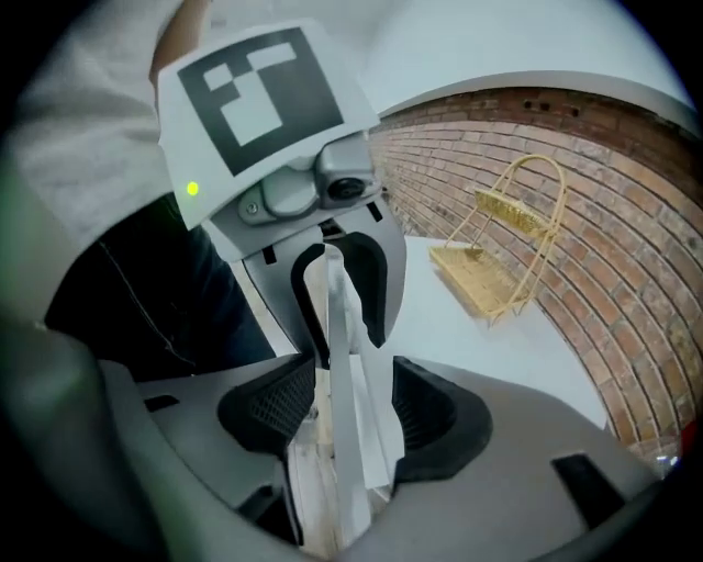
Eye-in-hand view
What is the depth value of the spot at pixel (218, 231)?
9.0 cm
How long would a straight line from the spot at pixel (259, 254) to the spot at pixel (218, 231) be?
3.2 cm
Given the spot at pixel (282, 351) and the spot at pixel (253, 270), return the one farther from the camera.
the spot at pixel (282, 351)
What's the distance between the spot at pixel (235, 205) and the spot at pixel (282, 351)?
97.6 cm
